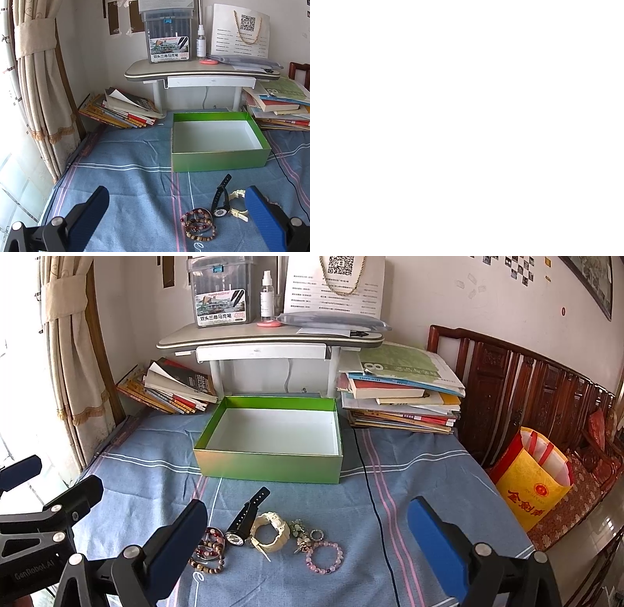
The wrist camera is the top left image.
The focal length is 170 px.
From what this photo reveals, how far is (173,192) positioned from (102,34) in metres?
0.648

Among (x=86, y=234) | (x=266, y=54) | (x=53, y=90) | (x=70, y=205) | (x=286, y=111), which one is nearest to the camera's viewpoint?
(x=86, y=234)

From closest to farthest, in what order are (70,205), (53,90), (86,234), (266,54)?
(86,234)
(70,205)
(53,90)
(266,54)

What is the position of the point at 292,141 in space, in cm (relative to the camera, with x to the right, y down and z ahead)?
(49.7, 4.7, 45.1)

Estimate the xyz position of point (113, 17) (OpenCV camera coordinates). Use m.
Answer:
(-0.182, -0.441, 0.559)

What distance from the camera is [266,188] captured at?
342mm

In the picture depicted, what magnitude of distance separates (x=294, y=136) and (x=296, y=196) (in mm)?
286

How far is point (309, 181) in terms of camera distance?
309 millimetres

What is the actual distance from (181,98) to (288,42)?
629 millimetres

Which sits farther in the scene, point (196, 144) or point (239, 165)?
point (196, 144)

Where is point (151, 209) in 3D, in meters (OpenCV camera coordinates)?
(-0.012, 0.192, 0.351)

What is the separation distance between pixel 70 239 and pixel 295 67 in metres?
0.974

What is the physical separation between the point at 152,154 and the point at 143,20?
16.81 inches

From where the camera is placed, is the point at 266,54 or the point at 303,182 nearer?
the point at 303,182

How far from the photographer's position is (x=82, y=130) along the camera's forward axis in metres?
0.606

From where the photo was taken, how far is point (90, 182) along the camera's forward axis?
0.444 meters

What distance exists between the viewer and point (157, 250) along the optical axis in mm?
267

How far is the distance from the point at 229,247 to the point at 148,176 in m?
0.282

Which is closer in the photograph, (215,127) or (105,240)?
(105,240)

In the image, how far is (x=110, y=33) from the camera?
59.5cm

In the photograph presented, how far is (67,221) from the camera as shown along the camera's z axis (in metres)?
0.068

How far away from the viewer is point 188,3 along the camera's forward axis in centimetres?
45.5

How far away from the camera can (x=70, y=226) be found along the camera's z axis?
0.065 m
